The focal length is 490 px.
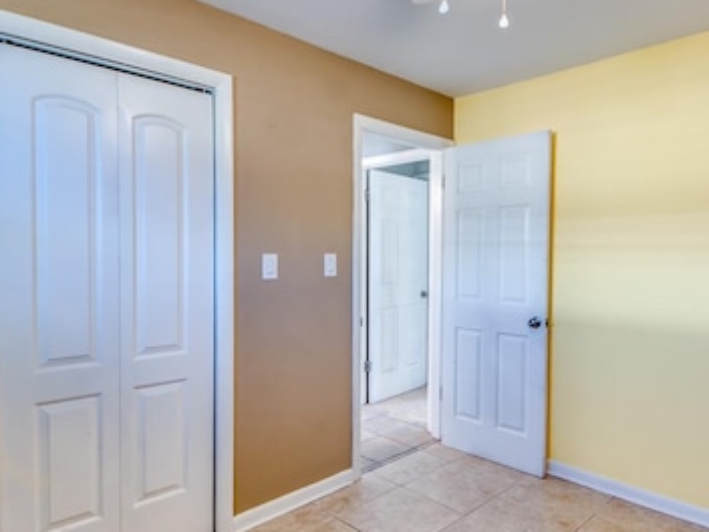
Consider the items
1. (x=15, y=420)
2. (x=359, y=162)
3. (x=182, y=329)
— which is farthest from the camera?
(x=359, y=162)

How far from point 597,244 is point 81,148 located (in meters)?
2.43

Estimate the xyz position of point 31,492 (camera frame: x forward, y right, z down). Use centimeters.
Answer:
(195, -113, 81)

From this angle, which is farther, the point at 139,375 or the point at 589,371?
the point at 589,371

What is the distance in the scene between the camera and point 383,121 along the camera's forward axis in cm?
284

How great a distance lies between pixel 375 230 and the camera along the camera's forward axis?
4149 mm

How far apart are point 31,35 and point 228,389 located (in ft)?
5.07

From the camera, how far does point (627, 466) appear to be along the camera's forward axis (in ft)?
8.01

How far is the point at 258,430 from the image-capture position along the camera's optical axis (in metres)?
2.44

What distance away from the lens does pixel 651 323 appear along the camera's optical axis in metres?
2.33

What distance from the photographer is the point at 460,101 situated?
3.24 metres

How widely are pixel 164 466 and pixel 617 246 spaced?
2.41 metres

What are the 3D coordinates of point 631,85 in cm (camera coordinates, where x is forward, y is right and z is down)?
(237, 147, -95)

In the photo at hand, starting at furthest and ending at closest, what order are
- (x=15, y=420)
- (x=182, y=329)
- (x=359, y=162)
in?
(x=359, y=162) → (x=182, y=329) → (x=15, y=420)

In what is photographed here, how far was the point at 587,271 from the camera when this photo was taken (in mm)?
2573

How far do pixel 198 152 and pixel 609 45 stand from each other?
2.06 m

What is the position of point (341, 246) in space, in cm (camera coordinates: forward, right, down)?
(270, -4, -11)

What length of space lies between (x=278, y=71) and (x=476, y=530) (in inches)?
93.8

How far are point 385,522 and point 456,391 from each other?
1038 mm

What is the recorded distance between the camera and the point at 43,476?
197 centimetres

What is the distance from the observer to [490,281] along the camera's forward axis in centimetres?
296

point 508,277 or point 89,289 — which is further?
point 508,277

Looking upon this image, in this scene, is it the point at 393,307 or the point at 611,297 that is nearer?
the point at 611,297
